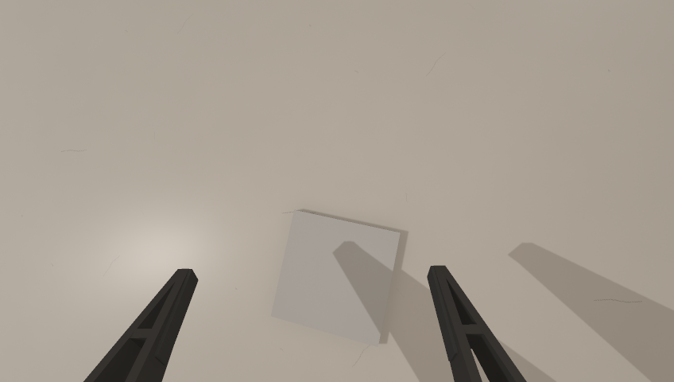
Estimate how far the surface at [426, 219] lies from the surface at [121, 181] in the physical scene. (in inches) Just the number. 7.0
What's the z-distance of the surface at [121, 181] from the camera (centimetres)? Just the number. 18.3
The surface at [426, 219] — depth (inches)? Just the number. 6.0
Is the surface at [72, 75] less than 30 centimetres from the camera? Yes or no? yes
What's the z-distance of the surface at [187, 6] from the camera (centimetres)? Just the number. 18.8
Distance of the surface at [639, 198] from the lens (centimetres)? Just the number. 13.7
